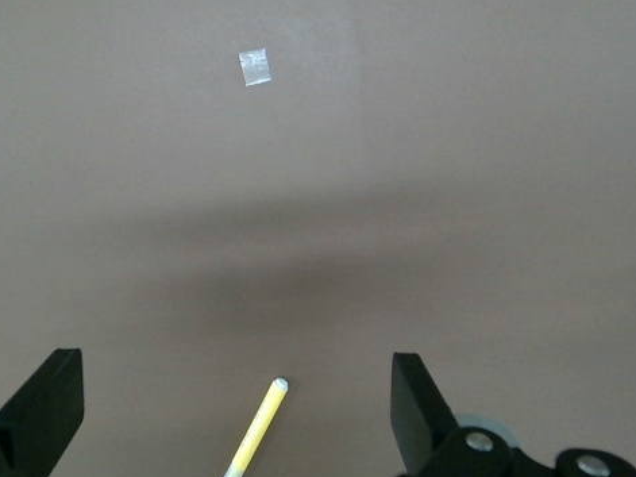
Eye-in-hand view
Q: how far r the fingers from the small pale scrap located at x=254, y=61
Options: 578 mm | 346 mm
A: 346 mm
